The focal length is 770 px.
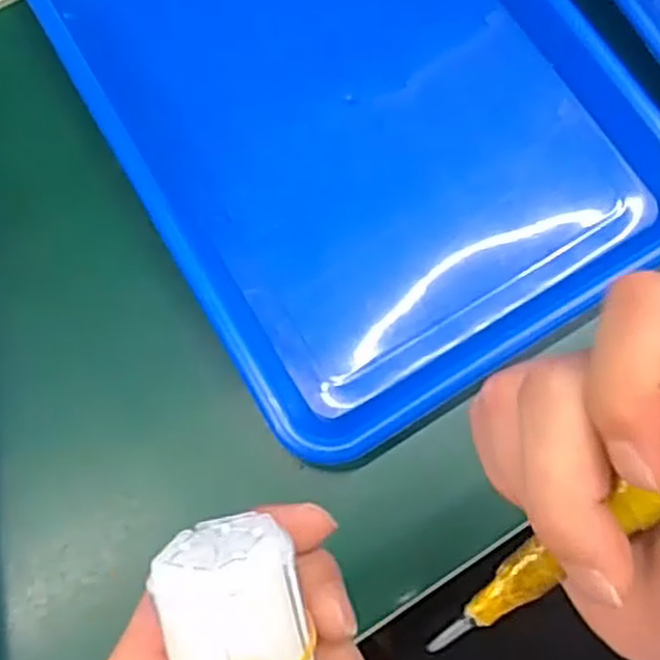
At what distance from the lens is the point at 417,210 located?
1.359 feet

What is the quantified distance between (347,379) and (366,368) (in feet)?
0.038

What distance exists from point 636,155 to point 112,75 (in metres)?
0.282

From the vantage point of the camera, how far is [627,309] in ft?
0.565

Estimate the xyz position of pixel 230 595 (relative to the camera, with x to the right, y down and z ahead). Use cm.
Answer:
(-2.5, 6.6, 20.1)

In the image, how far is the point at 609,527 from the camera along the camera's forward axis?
18.1 cm

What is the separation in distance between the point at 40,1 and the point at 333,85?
167mm

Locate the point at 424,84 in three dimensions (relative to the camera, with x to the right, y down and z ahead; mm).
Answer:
(55, -141, 430)

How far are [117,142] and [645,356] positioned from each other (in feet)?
0.994

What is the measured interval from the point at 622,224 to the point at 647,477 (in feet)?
0.773

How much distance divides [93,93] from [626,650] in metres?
0.346

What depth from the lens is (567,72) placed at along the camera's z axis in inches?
16.09

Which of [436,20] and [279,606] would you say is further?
[436,20]

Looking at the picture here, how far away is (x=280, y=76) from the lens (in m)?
0.430

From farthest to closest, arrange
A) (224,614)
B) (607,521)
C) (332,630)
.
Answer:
(332,630), (224,614), (607,521)

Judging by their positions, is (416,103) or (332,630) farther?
(416,103)

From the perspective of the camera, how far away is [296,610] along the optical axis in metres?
0.212

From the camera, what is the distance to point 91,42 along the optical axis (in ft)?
1.347

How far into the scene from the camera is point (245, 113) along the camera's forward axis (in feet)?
1.382

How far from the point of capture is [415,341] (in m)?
0.391

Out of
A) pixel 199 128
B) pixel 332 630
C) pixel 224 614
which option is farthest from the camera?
pixel 199 128

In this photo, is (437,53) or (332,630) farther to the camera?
(437,53)

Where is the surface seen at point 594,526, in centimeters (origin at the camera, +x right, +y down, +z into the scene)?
(6.1, 4.5, 17.9)
